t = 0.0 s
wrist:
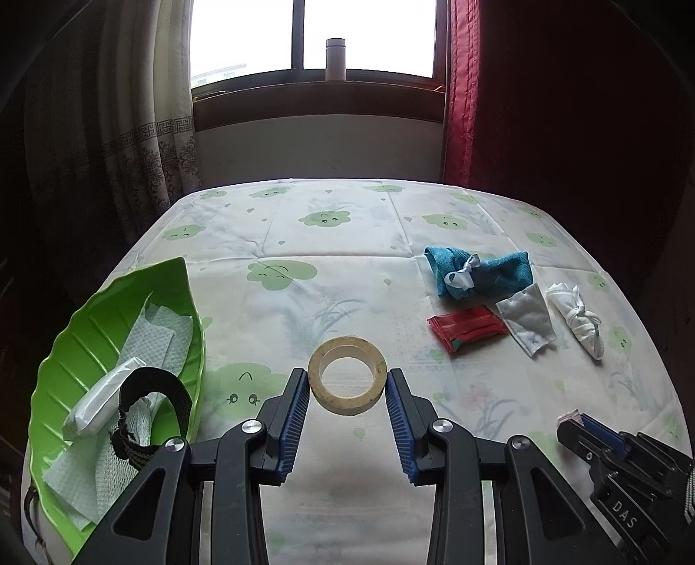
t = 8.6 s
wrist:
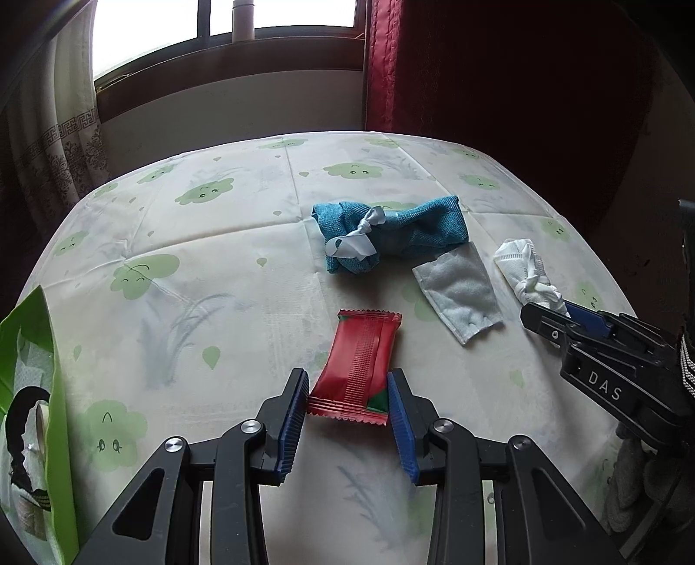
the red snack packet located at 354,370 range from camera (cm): 12.1
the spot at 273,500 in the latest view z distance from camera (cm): 9.4
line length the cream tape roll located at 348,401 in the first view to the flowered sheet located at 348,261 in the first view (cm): 17.9
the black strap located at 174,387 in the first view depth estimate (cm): 13.6
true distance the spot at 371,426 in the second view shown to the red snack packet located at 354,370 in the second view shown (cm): 3.0
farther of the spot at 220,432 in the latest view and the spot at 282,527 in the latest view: spot at 220,432 in the latest view
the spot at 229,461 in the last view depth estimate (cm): 6.0
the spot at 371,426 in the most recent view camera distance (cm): 12.1
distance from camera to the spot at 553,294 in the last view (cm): 15.9
